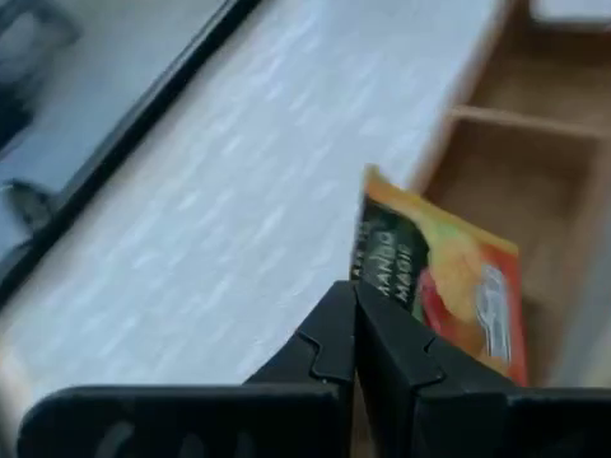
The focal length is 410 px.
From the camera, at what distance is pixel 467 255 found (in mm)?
137

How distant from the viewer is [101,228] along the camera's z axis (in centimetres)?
34.9

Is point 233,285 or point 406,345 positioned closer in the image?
point 406,345

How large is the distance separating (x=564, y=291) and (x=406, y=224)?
0.236 ft

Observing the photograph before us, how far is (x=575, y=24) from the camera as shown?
217 millimetres

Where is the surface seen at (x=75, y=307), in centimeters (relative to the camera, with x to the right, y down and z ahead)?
(-17.7, 6.0, 32.2)

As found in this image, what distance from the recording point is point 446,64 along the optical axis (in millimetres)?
277

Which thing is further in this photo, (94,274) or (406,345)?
(94,274)

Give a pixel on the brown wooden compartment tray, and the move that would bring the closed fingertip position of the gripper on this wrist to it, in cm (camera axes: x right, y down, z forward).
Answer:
(546, 164), offset (10.4, -5.1, 8.7)

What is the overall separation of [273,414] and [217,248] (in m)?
0.262

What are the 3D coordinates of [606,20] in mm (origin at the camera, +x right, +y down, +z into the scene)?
(155, -107, 205)

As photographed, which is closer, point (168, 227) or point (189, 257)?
point (189, 257)

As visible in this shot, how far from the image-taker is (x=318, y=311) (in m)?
0.085

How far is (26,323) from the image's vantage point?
1.103 feet

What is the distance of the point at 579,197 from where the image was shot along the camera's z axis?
0.653 feet

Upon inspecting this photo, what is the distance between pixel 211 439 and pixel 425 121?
0.852 feet

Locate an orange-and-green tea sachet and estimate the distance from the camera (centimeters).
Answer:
(446, 291), 13.0 centimeters

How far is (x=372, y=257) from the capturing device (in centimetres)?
12.7

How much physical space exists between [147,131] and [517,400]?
392mm
